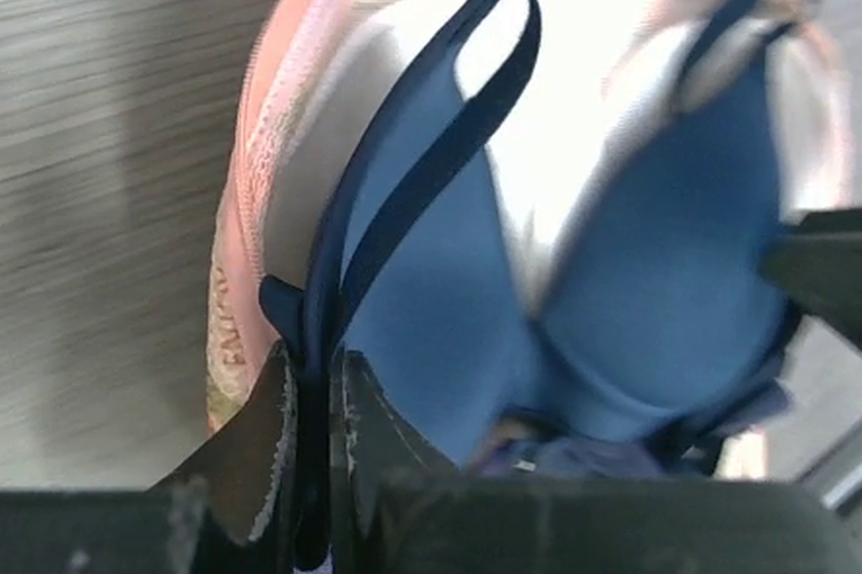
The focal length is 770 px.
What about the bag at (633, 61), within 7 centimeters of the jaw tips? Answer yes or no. no
